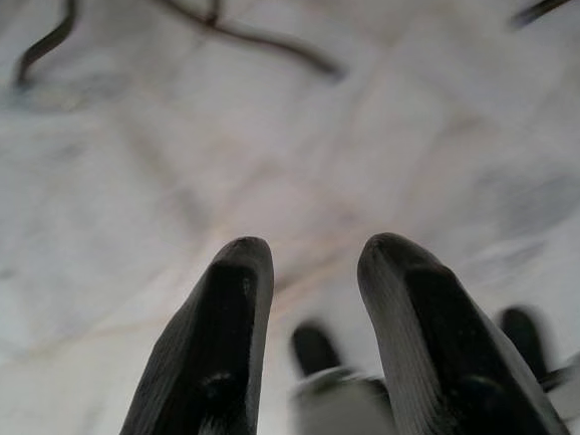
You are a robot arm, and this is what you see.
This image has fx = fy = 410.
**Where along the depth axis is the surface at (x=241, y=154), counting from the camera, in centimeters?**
~77.8 centimeters.

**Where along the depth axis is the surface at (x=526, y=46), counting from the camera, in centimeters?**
~78.9 centimeters.

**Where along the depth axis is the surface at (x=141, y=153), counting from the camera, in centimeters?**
~79.8 centimeters.

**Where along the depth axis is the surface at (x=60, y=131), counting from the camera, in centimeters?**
~82.7 centimeters.

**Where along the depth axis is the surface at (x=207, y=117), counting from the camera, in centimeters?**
~80.1 centimeters.

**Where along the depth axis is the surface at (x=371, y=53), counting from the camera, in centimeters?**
~80.1 centimeters.

